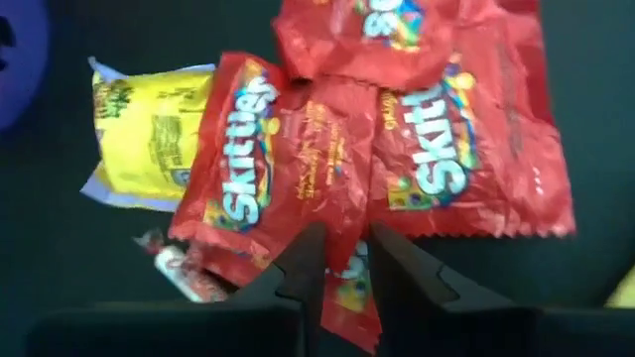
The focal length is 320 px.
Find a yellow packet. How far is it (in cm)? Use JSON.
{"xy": [149, 134], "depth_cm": 14.5}
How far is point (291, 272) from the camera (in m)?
0.070
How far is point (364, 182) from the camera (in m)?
0.099
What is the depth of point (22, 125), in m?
0.212
